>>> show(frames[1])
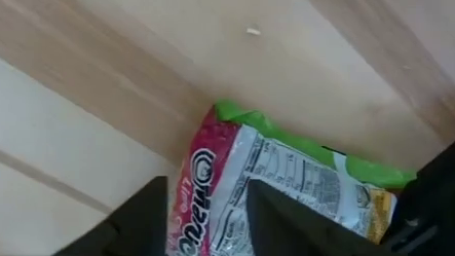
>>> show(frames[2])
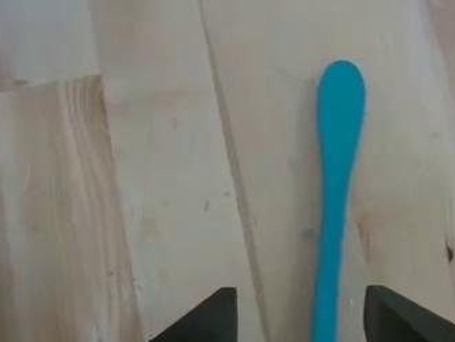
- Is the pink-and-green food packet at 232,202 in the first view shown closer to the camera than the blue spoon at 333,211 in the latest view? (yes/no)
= Yes
